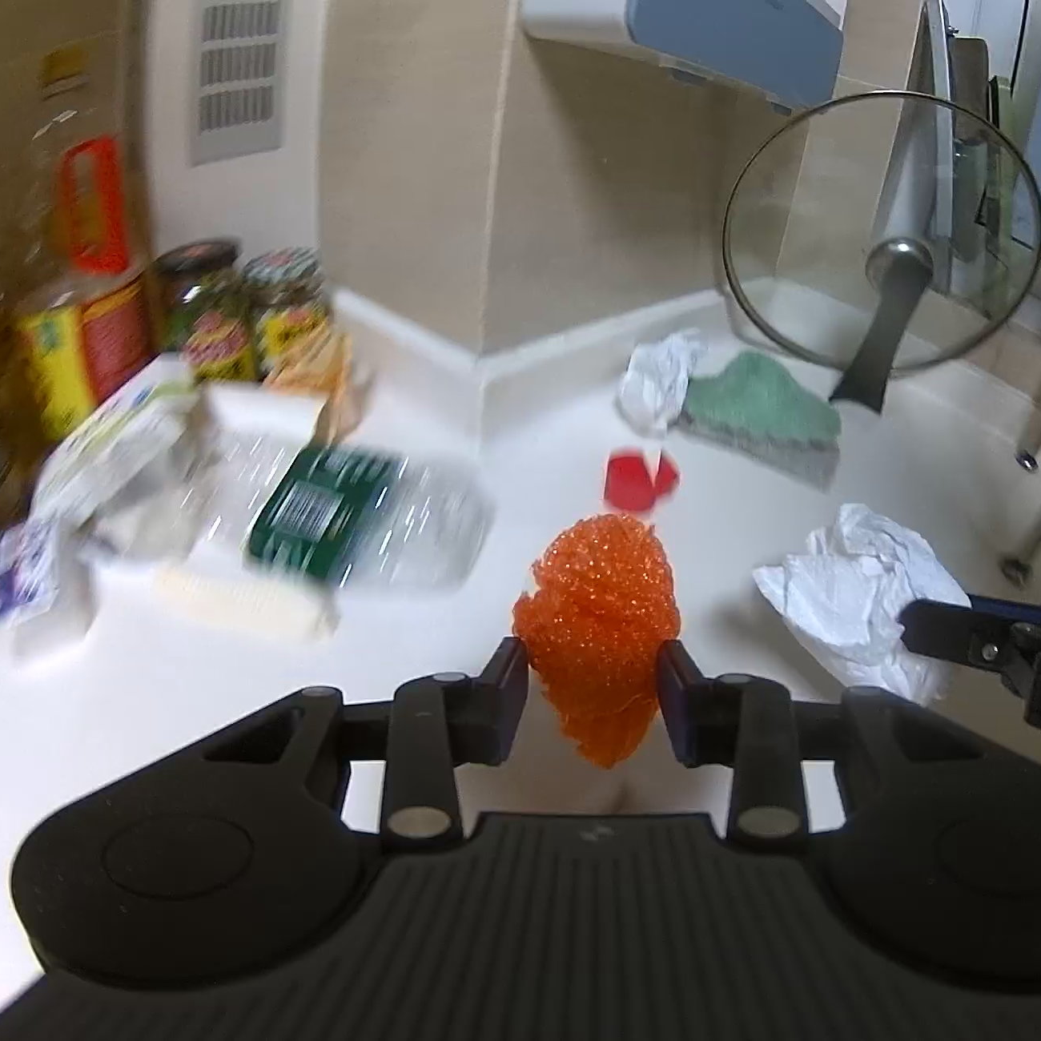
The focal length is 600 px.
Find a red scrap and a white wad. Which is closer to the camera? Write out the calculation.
Red scrap: pixel (640, 479), depth ~ 35.3 cm
White wad: pixel (660, 377), depth ~ 39.7 cm
Depths: 35.3 < 39.7
Closer to the camera: red scrap
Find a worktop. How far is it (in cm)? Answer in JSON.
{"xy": [210, 705], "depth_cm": 21.2}
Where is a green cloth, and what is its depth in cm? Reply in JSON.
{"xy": [764, 405], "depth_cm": 41.1}
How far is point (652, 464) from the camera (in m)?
0.363
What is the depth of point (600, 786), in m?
0.219
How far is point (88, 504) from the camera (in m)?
0.256
